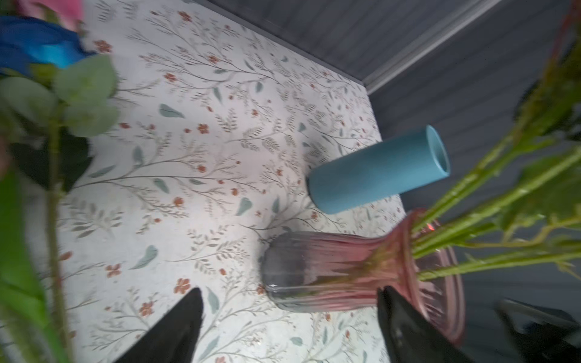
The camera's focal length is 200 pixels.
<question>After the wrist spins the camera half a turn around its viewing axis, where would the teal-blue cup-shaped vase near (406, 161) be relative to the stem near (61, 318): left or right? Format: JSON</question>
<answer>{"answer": "left"}</answer>
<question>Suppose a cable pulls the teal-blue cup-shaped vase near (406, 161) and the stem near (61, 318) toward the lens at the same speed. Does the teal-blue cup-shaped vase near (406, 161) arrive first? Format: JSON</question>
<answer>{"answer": "no"}</answer>
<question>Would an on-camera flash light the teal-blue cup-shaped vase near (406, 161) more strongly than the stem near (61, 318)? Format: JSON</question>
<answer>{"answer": "no"}</answer>
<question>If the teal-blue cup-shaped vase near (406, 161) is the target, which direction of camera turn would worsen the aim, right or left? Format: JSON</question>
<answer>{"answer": "left"}</answer>
